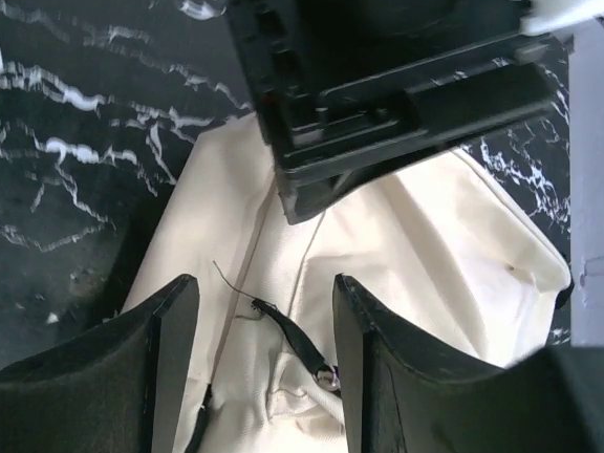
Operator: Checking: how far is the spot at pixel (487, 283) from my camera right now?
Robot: Maybe 30.9 cm.
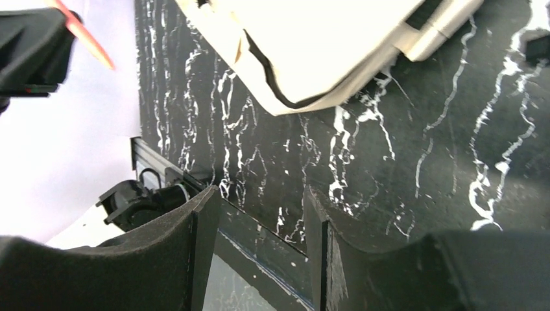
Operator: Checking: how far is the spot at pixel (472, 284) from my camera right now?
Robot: Maybe 3.0 cm.
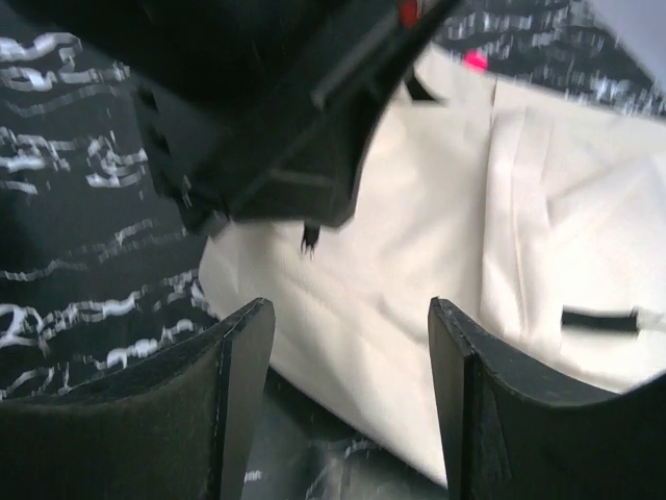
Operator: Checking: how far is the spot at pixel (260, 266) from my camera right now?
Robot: Maybe 23.3 cm.
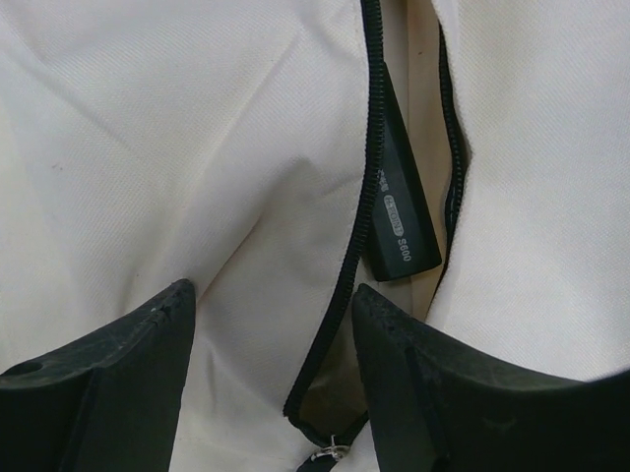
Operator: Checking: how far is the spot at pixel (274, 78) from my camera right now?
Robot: Maybe 13.6 cm.
